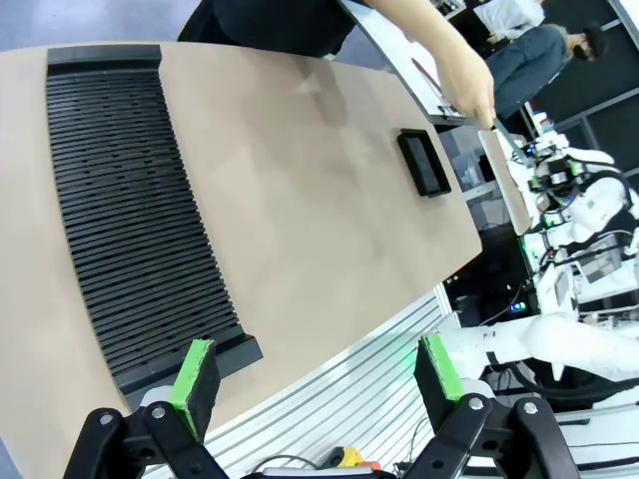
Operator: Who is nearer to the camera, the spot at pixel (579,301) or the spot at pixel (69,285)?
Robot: spot at pixel (69,285)
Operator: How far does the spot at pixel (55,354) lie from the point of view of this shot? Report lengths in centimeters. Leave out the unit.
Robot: 30.4
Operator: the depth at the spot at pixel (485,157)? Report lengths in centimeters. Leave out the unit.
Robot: 213.3
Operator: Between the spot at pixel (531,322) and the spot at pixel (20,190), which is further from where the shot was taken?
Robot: spot at pixel (531,322)
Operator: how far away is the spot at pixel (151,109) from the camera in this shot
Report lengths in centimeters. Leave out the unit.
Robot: 44.9
